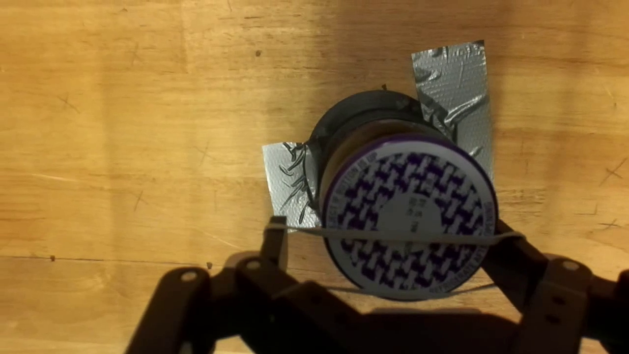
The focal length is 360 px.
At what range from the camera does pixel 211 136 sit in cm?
26.7

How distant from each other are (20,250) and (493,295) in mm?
383

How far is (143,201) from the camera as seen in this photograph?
0.282 m

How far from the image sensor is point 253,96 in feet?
0.845

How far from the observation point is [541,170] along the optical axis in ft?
0.831

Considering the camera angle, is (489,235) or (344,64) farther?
(344,64)

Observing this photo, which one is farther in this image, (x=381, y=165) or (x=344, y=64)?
(x=344, y=64)

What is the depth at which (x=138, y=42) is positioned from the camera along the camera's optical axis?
0.838ft

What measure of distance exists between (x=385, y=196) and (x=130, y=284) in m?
0.255

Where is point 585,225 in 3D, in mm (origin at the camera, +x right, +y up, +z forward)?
(195, -34, 260)

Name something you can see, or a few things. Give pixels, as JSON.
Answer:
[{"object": "pale rubber band", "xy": [383, 237]}]

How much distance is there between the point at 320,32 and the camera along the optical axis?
9.61 inches

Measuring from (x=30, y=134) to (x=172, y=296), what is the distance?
261 millimetres

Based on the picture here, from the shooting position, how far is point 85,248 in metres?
0.294

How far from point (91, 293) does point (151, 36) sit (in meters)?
0.215

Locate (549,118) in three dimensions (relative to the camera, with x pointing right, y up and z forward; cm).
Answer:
(15.9, 4.1, 24.5)

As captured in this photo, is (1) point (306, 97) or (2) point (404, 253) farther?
(1) point (306, 97)

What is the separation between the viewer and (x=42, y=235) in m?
0.295
